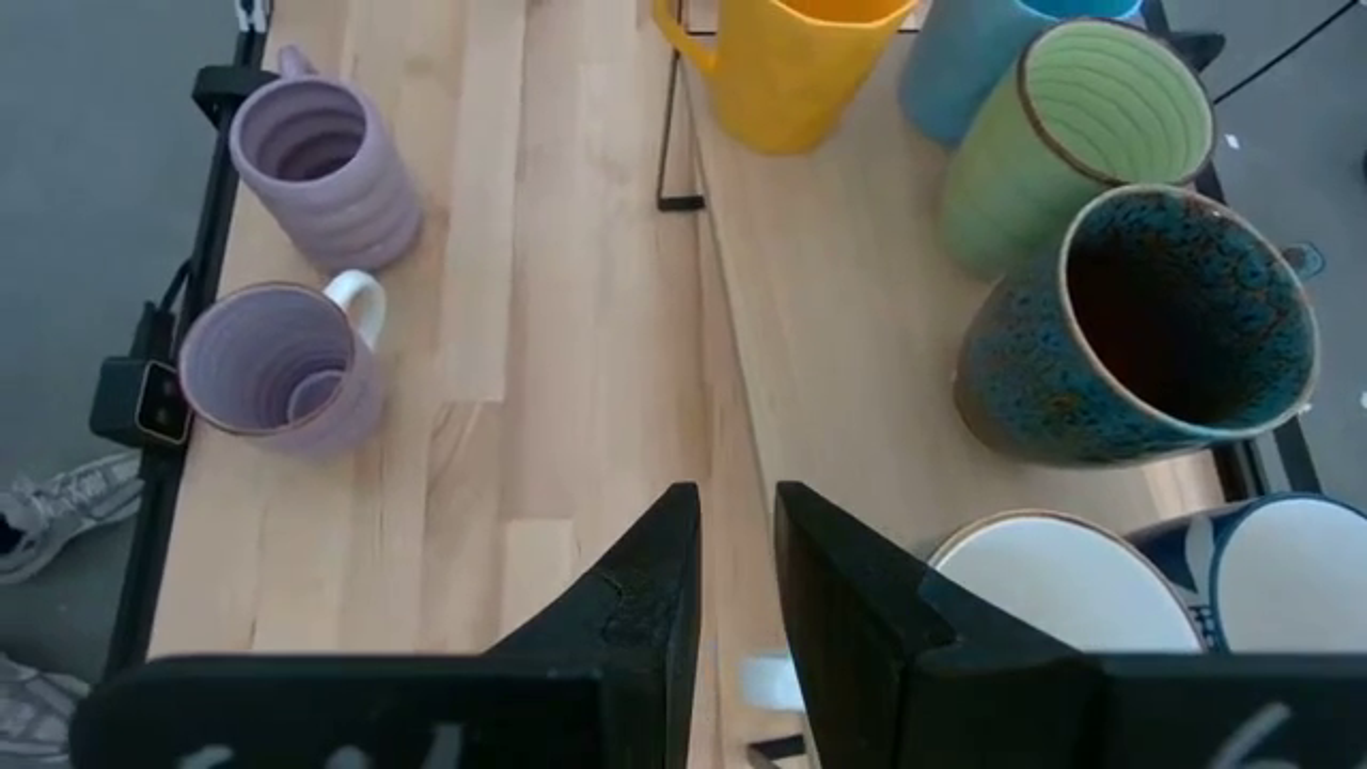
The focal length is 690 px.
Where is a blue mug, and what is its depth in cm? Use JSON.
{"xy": [1261, 558], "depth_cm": 22.4}
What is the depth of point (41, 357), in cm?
123.3
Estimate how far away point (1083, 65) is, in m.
0.302
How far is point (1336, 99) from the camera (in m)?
1.876
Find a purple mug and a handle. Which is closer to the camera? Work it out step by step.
Purple mug: at (315, 157), depth ~ 44.6 cm
Handle: at (353, 289), depth ~ 39.2 cm
Comparison: 39.2 < 44.6
Answer: handle
